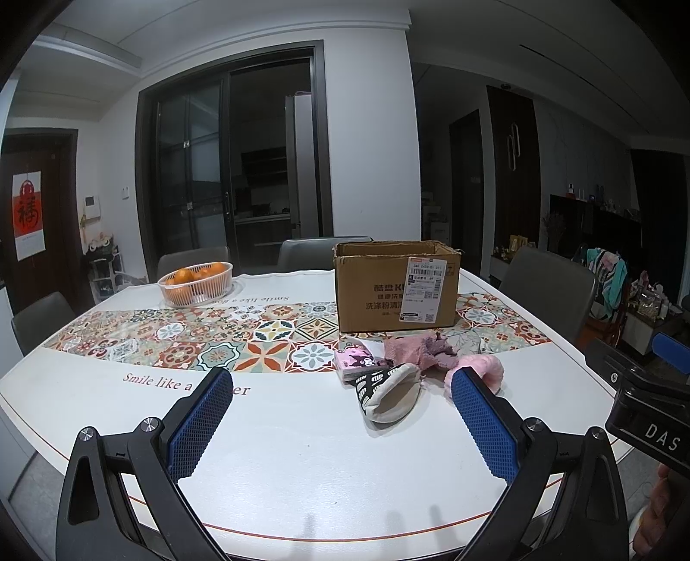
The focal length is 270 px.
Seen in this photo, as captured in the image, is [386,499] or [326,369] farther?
[326,369]

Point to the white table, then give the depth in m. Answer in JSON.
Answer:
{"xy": [302, 453], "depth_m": 0.256}

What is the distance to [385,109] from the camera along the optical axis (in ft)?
4.63

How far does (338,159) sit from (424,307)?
1.38m

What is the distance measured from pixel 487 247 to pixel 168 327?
3.00 meters

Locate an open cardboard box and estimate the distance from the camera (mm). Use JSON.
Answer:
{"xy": [395, 287], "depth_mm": 472}

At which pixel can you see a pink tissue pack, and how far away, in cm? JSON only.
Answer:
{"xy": [360, 365], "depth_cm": 36.4}

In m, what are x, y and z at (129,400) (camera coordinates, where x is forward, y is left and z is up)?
(0.305, 0.349, -0.176)

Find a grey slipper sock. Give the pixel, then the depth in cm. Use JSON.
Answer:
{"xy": [390, 397], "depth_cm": 30.2}

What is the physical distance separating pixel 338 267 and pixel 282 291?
0.34 metres

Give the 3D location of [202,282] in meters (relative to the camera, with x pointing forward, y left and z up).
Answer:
(0.670, 0.389, 0.030)

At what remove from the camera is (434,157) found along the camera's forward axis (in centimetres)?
345.0

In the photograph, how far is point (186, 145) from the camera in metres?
1.54

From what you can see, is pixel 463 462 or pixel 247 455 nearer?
pixel 463 462

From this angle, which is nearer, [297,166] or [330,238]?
[330,238]

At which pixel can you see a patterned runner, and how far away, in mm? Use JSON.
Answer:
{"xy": [194, 341], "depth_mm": 496}

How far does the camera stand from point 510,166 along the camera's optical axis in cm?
212.1

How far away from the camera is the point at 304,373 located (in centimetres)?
40.2

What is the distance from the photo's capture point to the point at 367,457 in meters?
0.25

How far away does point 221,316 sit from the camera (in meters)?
0.62

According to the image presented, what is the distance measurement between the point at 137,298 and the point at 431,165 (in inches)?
158.79

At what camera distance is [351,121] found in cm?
144.3
